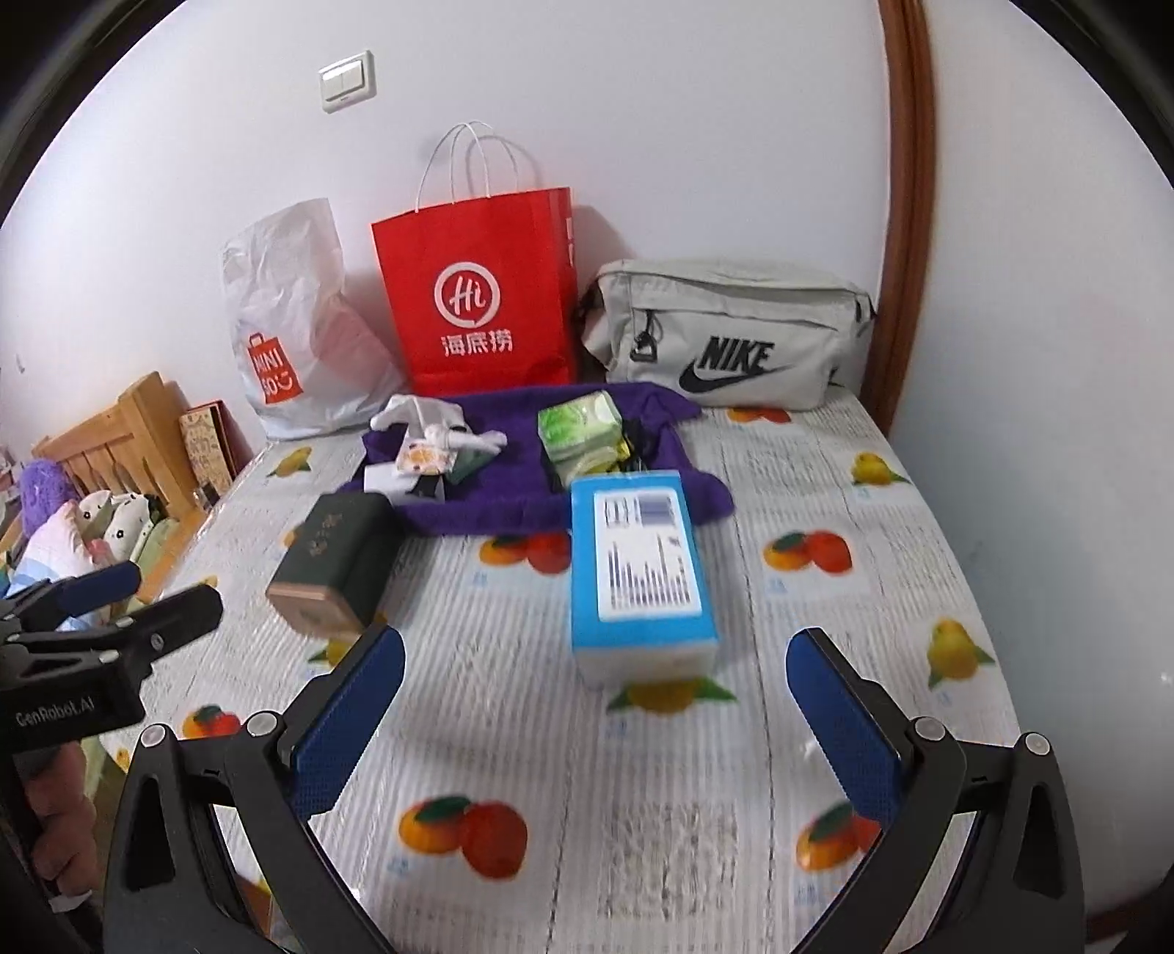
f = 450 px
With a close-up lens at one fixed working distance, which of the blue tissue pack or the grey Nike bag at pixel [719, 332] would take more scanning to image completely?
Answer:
the grey Nike bag
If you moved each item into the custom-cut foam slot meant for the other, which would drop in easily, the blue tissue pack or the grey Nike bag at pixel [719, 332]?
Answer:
the blue tissue pack
